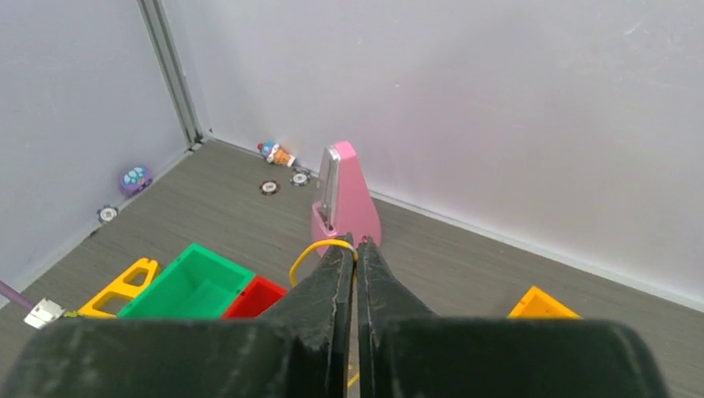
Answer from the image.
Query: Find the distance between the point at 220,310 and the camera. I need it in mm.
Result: 659 mm
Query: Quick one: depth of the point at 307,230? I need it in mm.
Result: 774 mm
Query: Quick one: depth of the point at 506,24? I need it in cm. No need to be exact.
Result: 54 cm
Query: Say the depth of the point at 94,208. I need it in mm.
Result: 845 mm
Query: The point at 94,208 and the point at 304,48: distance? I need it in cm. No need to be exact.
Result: 52 cm
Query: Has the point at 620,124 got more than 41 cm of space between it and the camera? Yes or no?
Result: Yes
